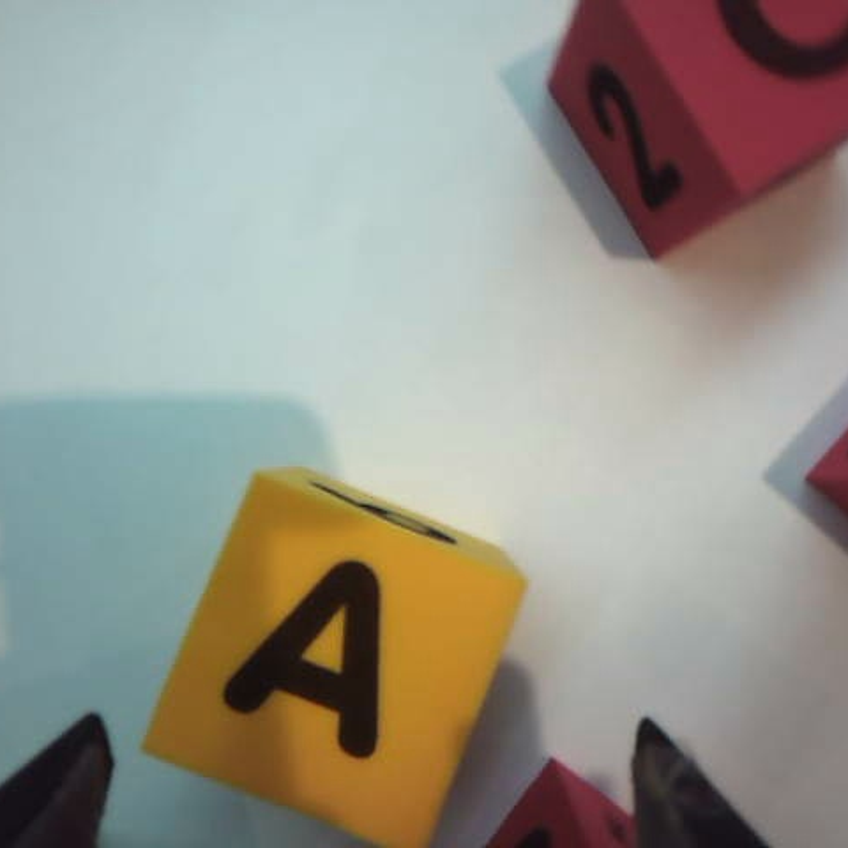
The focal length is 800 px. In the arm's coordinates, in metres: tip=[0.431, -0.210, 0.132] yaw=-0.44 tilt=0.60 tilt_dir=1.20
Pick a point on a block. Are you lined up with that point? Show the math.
Block: pixel (325, 689)
Spot straight below the gripper: (398, 678)
Offset right in the picture ≈ -0.011 m
Offset up in the picture ≈ -0.002 m
Picture right, in the arm's axes = (cos(yaw), sin(yaw)) = (cos(-0.44), sin(-0.44)) = (0.905, -0.426)
Picture up, in the arm's axes = (-sin(yaw), cos(yaw)) = (0.426, 0.905)
Move = offset right · picture right + offset up · picture up = -0.011 · (0.905, -0.426) + (-0.002) · (0.426, 0.905) = (-0.011, 0.003) m
Goal = tip + move = (0.431, -0.210) + (-0.011, 0.003) = (0.420, -0.207) m
Length of the move = √((-0.011)² + 0.003²) = 0.011 m
Lined up (within 0.02 m)? 0.011 < 0.02, so yes
